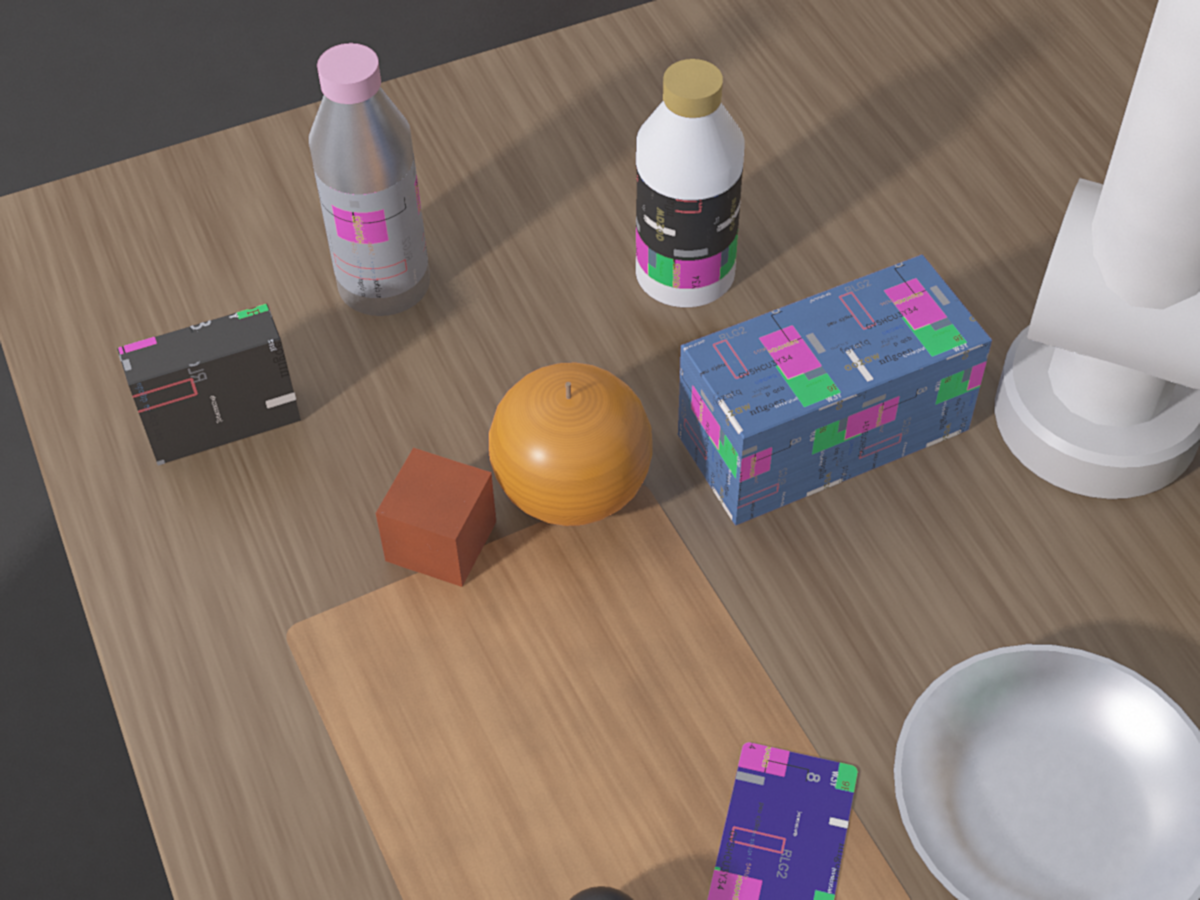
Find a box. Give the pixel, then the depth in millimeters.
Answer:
[829, 387], 839 millimeters

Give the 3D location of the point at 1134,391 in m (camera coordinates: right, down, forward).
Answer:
(0.263, -0.029, 0.849)

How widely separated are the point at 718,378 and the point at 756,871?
0.23m

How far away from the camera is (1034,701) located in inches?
31.71

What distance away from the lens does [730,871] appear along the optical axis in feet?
2.52

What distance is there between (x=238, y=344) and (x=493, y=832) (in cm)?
27.7

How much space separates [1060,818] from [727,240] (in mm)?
353

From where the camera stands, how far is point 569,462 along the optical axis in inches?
32.54

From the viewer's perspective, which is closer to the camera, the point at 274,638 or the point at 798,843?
the point at 798,843

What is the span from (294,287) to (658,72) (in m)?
0.28

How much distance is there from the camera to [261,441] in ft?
3.01

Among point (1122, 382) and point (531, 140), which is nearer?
point (1122, 382)

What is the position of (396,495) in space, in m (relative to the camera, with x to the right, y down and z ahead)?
(-0.099, 0.022, 0.842)

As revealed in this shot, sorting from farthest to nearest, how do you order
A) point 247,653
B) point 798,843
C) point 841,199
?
1. point 841,199
2. point 247,653
3. point 798,843

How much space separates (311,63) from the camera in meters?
2.04

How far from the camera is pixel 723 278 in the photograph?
0.96 meters

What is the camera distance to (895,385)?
0.85m

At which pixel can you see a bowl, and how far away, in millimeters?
(1051,780), 790 millimeters

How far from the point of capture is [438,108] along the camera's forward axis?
42.18 inches
